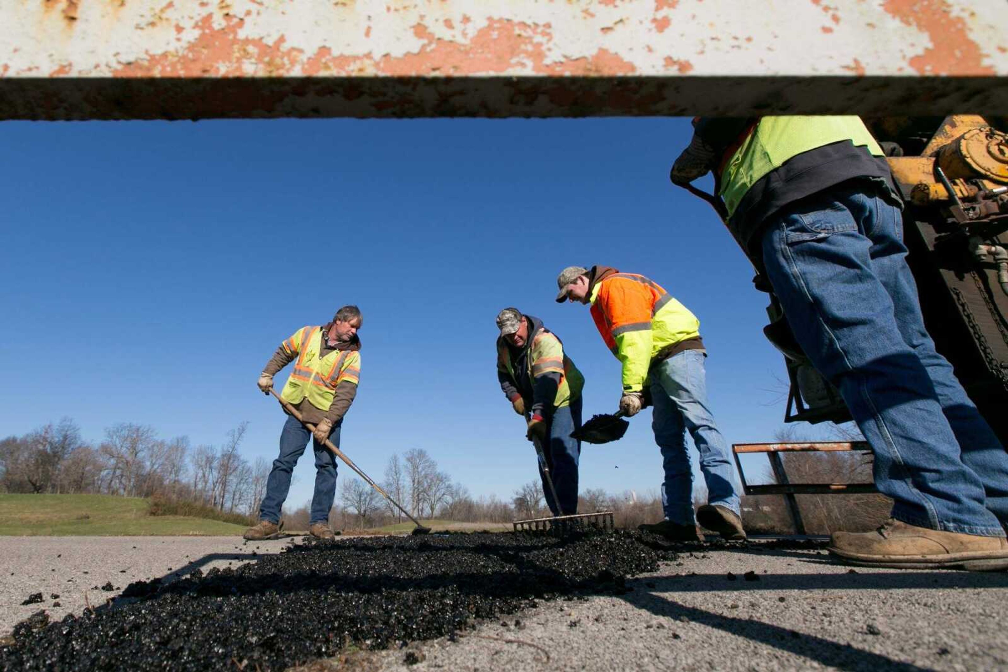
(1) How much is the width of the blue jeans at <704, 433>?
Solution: Approximately 0.32 m.
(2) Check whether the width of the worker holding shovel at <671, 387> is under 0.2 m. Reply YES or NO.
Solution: NO.
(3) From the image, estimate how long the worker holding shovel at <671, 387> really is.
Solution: Approximately 1.54 m.
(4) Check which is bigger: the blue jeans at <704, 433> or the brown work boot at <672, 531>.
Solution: The blue jeans.
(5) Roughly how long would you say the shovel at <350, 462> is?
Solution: Approximately 1.69 m.
